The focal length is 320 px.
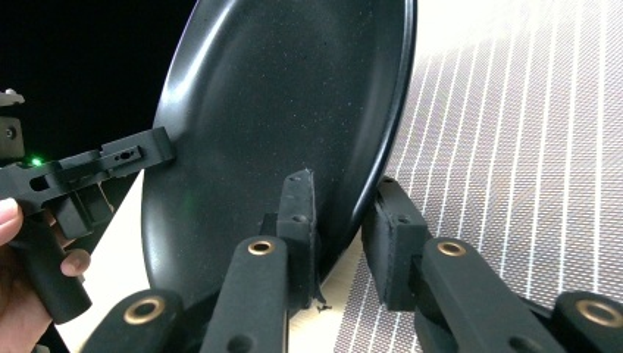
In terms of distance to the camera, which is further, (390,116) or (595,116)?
(595,116)

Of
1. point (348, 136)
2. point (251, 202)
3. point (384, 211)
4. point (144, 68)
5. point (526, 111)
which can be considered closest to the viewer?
point (384, 211)

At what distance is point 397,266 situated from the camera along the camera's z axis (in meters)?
0.07

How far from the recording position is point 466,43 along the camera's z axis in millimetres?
266

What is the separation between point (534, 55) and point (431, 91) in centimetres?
7.2

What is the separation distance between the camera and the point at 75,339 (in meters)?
0.42

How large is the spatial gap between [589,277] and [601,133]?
3.21 inches

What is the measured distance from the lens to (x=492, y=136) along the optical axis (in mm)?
212

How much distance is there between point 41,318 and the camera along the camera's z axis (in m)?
0.23

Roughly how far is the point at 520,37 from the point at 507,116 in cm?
7.3

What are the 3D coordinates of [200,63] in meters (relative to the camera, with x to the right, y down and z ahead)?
(-0.081, -0.083, 0.235)

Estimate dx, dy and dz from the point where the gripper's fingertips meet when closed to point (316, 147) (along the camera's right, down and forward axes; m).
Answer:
(-0.006, -0.019, 0.026)

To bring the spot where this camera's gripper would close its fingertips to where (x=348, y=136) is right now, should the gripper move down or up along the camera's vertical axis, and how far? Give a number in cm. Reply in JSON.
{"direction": "up", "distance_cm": 2.0}

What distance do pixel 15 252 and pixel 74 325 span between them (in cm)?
31.2

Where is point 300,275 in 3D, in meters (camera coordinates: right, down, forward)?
(-0.002, 0.024, 0.076)

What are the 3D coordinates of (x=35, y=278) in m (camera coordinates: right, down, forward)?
(-0.185, 0.069, 0.213)

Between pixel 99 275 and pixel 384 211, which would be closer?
pixel 384 211

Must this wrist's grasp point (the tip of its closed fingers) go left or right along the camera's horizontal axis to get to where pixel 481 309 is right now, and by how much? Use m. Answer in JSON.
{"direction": "right", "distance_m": 0.019}

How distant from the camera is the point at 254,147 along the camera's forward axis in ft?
0.61

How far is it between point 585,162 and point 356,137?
0.520ft

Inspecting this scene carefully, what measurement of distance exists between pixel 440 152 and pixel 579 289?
112mm

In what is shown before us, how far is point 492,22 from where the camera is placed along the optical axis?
260mm

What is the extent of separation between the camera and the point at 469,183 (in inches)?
8.11

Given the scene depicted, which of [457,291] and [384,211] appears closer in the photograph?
[457,291]

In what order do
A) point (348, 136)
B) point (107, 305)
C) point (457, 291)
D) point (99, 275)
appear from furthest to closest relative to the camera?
point (99, 275) > point (107, 305) > point (348, 136) > point (457, 291)

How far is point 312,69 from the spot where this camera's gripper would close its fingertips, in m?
0.08

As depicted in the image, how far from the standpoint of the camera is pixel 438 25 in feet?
0.98
